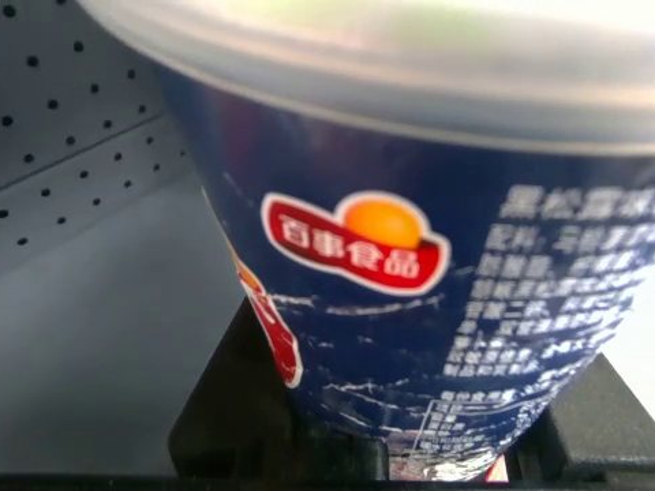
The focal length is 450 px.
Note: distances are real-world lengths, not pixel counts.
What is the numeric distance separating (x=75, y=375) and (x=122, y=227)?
123 mm

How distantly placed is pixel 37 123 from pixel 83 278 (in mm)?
117

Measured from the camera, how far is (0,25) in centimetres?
22.1

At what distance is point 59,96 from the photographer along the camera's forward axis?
258 millimetres

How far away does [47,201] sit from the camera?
284 mm

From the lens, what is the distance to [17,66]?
23.5cm

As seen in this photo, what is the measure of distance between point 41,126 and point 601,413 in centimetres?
29.4

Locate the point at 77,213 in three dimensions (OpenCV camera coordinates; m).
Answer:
(-0.165, -0.021, 0.305)

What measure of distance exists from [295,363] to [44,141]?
0.880ft

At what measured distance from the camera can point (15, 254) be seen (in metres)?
0.286

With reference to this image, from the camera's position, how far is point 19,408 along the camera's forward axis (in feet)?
1.079

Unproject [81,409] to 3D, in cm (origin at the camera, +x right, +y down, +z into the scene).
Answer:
(-18.8, 12.7, 35.2)

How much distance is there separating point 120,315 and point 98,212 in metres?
0.088

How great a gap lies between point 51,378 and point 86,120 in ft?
0.632

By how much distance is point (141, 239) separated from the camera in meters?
0.355

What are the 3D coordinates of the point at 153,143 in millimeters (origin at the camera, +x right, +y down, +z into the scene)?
(-123, -72, 326)

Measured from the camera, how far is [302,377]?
0.207ft

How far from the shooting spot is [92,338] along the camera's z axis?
350mm
